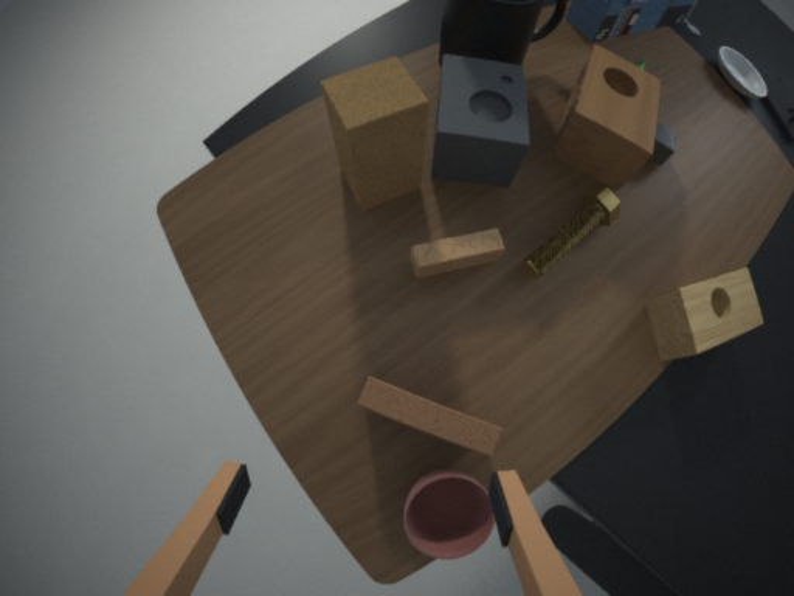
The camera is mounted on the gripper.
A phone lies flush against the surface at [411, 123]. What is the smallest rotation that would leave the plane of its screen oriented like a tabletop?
90 deg.
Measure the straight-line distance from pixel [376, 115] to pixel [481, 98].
9.7 cm.
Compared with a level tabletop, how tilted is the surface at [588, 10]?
90 deg.
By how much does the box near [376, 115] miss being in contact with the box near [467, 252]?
4.5 cm.
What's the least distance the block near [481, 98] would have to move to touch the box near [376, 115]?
1.0 cm.
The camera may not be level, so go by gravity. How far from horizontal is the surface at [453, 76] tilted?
0 deg.
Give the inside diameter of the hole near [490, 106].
2.9 cm.
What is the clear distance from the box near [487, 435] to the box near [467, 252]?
7.1 cm.
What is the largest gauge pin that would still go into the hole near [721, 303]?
2.3 cm.
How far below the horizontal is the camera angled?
76 deg.
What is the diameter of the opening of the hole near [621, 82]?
3.2 cm.
